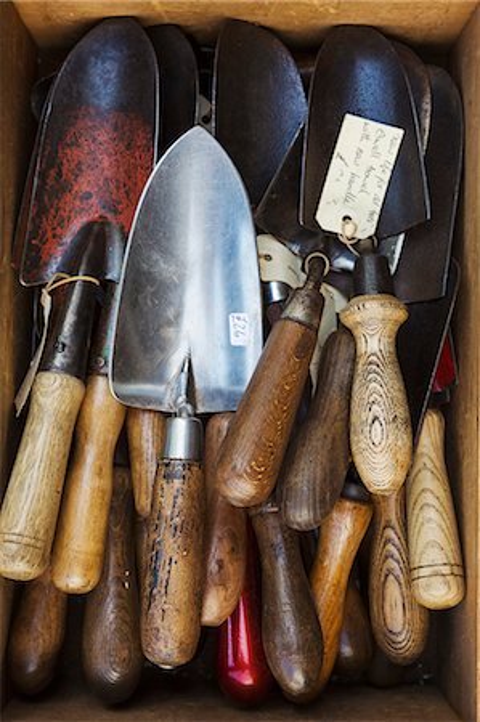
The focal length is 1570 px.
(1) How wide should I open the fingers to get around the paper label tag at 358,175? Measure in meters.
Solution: 0.036 meters.
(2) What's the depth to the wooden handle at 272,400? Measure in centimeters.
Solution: 82.9 centimeters.
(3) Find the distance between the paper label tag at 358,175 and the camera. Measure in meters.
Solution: 0.917 meters.
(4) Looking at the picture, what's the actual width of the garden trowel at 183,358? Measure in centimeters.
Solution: 8.0 centimeters.
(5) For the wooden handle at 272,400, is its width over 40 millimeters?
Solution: No.
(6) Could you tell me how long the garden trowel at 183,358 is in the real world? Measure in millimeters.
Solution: 309 millimeters.
